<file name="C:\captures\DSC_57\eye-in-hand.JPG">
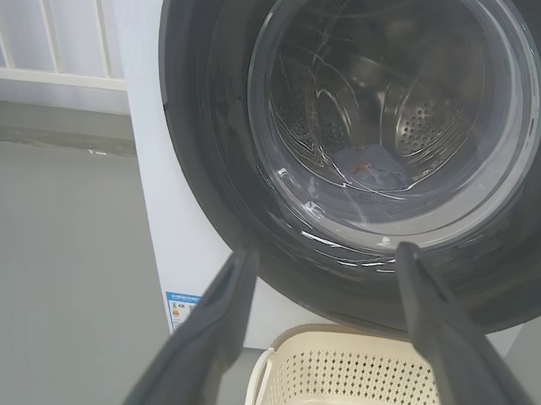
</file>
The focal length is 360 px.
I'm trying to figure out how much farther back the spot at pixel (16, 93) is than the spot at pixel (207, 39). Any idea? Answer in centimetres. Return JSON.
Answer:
{"estimate_cm": 90.6}
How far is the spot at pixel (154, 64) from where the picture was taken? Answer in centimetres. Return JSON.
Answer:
{"estimate_cm": 40.5}
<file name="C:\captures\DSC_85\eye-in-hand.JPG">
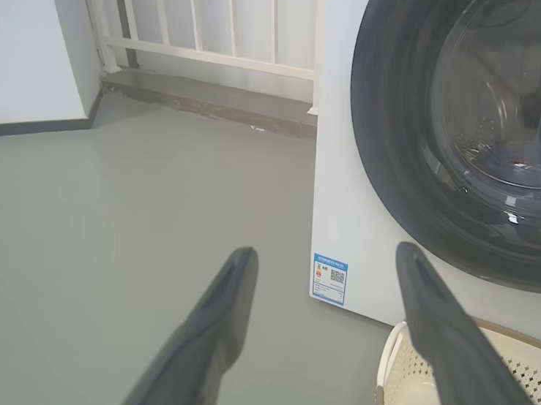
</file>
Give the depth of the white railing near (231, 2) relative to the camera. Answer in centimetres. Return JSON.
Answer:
{"estimate_cm": 110.1}
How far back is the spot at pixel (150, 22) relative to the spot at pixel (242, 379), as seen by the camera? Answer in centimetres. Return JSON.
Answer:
{"estimate_cm": 75.2}
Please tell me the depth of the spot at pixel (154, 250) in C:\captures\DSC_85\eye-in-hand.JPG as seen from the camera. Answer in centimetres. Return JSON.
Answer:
{"estimate_cm": 84.4}
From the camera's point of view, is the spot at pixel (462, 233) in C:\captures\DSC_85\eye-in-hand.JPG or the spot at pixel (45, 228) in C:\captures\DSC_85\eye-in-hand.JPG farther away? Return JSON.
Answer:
{"estimate": "spot at pixel (45, 228) in C:\\captures\\DSC_85\\eye-in-hand.JPG"}
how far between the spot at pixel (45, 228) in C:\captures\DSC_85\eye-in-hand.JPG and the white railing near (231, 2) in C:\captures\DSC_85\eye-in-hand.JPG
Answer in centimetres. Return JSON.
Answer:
{"estimate_cm": 80.7}
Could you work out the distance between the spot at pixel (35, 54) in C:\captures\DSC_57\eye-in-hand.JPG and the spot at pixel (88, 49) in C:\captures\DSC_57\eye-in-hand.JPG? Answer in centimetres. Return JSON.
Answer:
{"estimate_cm": 17.0}
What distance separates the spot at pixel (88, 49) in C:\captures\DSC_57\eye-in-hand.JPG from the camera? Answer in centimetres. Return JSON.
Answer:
{"estimate_cm": 106.2}
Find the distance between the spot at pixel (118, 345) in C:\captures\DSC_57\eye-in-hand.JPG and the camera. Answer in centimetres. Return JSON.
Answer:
{"estimate_cm": 65.1}
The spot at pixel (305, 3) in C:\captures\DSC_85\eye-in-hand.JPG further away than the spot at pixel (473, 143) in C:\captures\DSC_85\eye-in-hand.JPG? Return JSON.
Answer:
{"estimate": true}
